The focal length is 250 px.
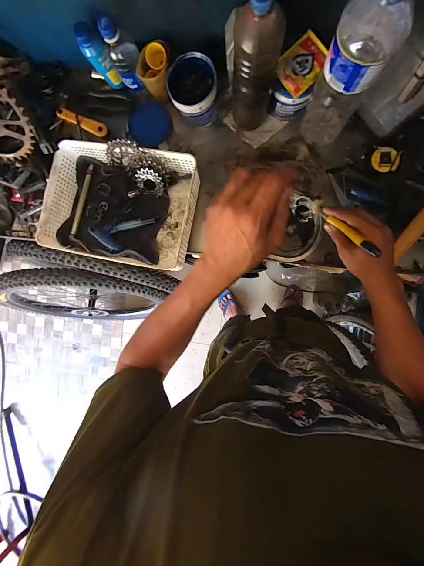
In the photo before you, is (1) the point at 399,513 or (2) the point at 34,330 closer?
(1) the point at 399,513

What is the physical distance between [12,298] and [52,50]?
0.912 metres

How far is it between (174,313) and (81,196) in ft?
1.512

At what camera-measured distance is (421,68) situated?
0.400 metres

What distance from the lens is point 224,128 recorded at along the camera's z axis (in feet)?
1.975

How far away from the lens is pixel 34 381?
1624 millimetres

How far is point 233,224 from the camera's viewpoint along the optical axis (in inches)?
10.78

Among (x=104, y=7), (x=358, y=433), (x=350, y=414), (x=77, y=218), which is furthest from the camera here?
(x=77, y=218)

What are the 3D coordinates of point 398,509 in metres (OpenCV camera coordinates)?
(0.138, 0.168, 0.187)

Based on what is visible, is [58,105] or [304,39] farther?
[58,105]

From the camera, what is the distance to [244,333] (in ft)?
1.802

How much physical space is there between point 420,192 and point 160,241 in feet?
1.775

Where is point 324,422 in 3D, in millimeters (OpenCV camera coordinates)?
(108, 135, 243)

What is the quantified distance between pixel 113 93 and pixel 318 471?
0.794m

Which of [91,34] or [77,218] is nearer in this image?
[91,34]

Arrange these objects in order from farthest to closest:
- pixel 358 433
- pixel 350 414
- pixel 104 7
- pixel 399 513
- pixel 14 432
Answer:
pixel 14 432, pixel 104 7, pixel 350 414, pixel 358 433, pixel 399 513

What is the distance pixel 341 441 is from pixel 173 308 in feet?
0.780

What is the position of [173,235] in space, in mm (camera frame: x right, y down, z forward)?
(-92, -112, 598)

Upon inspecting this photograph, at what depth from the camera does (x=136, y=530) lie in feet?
0.594

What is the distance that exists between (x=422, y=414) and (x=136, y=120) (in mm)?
754

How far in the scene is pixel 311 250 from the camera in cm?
56.1

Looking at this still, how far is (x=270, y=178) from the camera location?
0.861 ft

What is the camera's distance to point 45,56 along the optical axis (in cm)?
59.4
